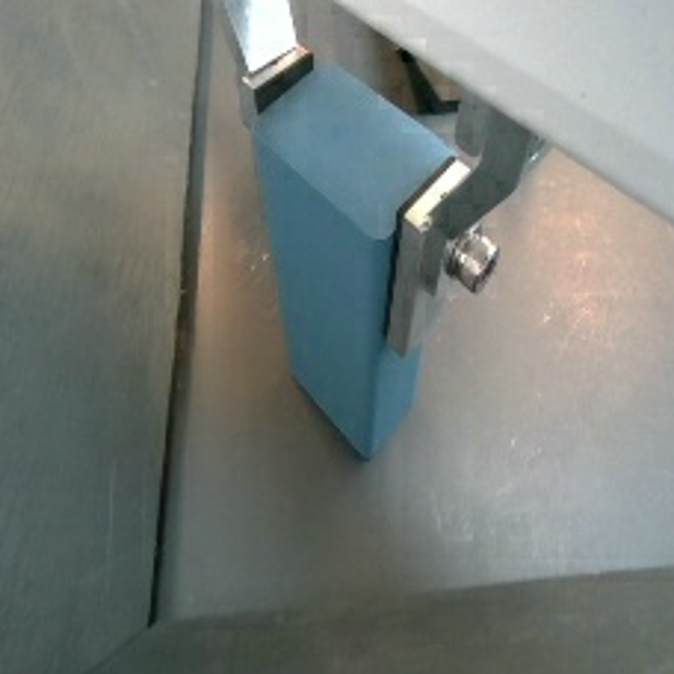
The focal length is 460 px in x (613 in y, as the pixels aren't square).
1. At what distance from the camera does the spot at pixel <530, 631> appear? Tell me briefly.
Approximately 143 mm.
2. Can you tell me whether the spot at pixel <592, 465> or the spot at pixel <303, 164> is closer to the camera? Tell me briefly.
Going with the spot at pixel <303, 164>.
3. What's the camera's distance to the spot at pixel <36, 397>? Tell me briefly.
158 mm.
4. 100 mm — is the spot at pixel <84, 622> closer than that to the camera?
no
